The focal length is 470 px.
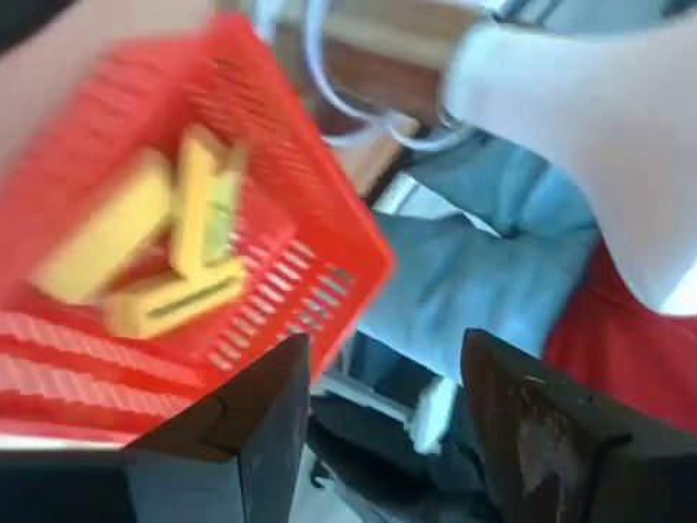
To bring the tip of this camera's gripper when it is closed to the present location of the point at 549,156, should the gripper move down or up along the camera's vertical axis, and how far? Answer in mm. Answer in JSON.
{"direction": "up", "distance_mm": 51}

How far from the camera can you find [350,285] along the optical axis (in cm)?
23.1

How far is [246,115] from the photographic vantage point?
0.487ft

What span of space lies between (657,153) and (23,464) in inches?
4.97

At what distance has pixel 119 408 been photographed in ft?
0.597

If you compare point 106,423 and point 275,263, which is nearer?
point 106,423

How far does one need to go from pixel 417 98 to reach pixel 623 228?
0.075 meters

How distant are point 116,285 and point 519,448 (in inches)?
6.17

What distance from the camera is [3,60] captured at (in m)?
0.128

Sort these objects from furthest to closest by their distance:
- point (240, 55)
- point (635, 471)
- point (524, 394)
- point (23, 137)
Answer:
point (23, 137) > point (240, 55) > point (524, 394) > point (635, 471)

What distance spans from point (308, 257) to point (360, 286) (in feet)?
0.108

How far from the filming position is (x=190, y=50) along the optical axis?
110 millimetres

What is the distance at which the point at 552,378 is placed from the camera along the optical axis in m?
0.078

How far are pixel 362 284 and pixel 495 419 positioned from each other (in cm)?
14.5

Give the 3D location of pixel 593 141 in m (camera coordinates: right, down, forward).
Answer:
(0.064, -0.031, 0.123)

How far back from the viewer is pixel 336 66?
0.551 ft

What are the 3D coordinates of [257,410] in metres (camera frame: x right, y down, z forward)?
(-0.013, 0.021, 0.067)

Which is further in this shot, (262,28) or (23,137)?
(262,28)

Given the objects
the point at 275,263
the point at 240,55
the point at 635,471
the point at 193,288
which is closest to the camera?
the point at 635,471

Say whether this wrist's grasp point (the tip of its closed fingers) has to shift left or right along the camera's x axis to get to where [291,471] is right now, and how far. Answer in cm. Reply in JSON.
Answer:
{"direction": "left", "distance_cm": 2.0}

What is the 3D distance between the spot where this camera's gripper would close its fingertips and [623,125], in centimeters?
7.9

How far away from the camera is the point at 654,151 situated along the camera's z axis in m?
0.108

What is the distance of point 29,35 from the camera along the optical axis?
130mm

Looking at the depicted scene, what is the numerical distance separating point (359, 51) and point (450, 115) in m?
0.038

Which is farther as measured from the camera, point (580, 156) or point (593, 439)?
point (580, 156)

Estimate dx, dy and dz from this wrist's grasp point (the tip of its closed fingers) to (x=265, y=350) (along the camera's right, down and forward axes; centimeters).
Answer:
(-5.3, 2.6, 13.4)

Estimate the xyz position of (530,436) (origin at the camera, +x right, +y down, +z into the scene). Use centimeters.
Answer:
(2.9, 2.8, 7.4)
